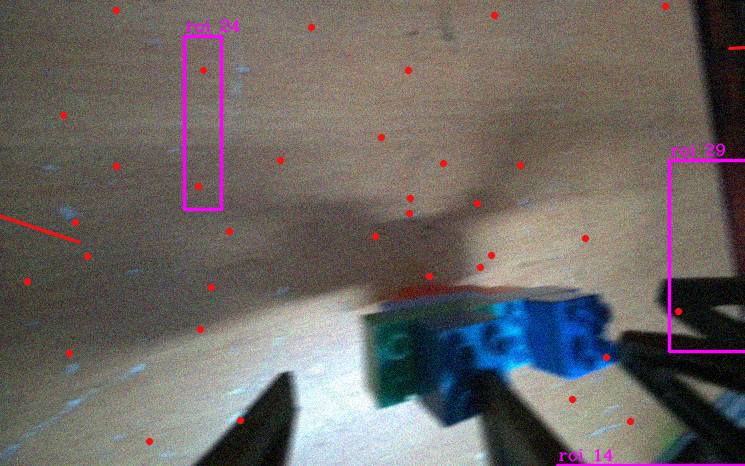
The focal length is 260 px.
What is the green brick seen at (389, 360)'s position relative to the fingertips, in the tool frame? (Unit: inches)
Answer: Right 0.1 inches, up 0.3 inches, forward 0.2 inches.
